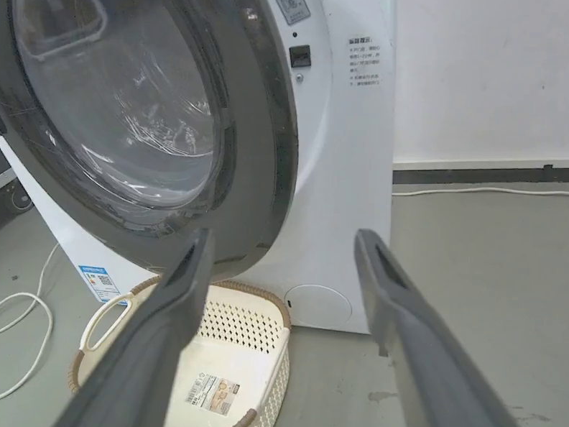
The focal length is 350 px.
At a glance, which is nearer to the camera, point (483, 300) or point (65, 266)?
point (483, 300)

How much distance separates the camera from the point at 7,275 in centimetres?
95.7

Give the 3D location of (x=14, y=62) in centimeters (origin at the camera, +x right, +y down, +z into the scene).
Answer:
(-35.5, -19.8, 44.3)

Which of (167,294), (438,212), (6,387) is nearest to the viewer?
(167,294)

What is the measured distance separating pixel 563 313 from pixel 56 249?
124.8 centimetres

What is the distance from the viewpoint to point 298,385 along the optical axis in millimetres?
578

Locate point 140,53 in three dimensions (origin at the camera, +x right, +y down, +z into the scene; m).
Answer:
(-0.182, -0.202, 0.438)

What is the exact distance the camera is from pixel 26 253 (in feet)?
3.40

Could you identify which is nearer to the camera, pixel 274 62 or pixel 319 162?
pixel 274 62

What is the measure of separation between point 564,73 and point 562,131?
14.0cm

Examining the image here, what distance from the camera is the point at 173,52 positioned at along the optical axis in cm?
41.9

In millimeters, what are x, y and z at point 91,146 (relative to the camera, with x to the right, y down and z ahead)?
(-289, -101, 515)

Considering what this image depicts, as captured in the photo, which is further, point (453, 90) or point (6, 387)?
point (453, 90)

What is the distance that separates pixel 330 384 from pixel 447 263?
1.209 ft

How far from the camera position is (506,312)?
633 millimetres

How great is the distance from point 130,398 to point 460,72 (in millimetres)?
945

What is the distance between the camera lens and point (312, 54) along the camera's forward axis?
376mm

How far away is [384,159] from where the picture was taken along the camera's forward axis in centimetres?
40.9

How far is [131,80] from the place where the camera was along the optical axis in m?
0.47

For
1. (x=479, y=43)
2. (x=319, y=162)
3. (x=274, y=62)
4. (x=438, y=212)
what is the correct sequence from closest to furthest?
(x=274, y=62) < (x=319, y=162) < (x=479, y=43) < (x=438, y=212)

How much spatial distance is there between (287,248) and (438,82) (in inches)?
23.73

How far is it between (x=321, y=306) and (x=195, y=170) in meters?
0.30

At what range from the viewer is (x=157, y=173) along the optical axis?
0.52 meters
